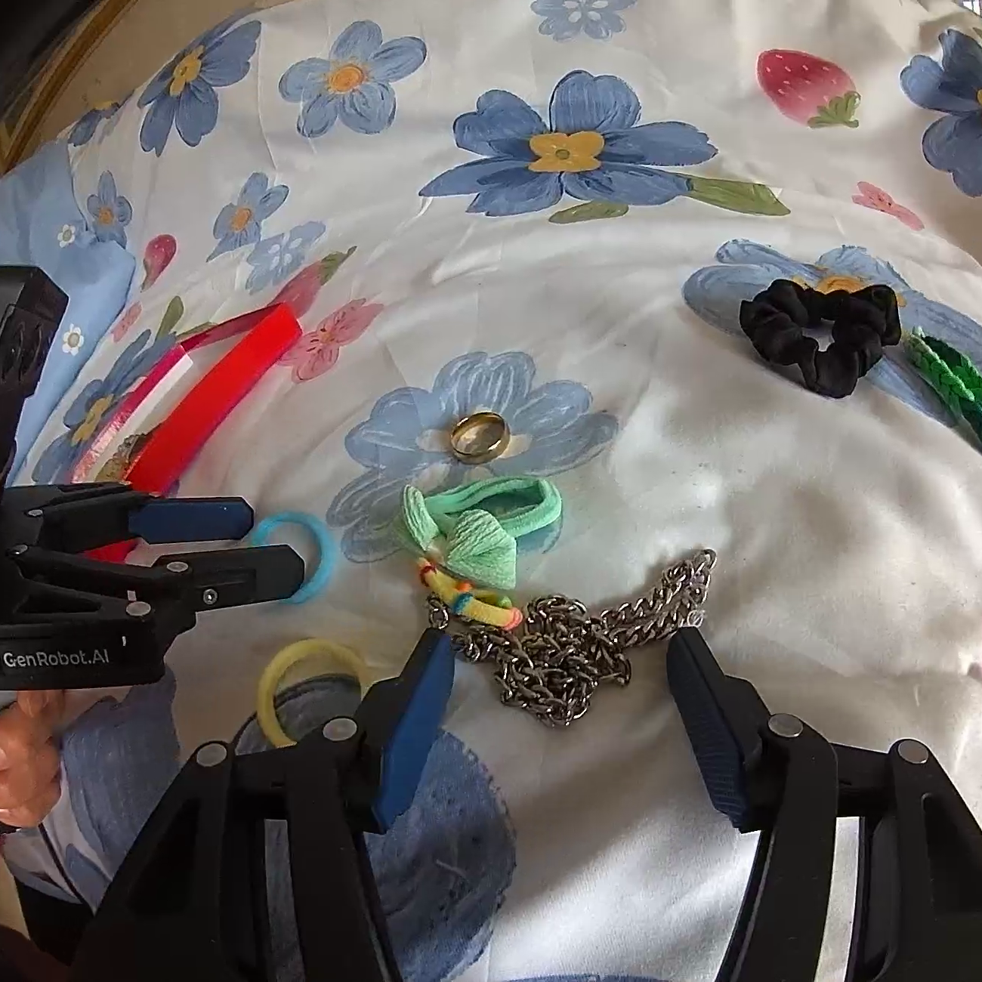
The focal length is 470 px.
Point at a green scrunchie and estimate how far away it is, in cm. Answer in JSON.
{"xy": [478, 543], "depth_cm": 12.8}
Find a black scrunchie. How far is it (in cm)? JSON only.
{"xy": [864, 319], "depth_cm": 14.2}
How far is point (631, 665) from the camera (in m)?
0.11
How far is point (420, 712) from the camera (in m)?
0.09
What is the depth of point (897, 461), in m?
0.13
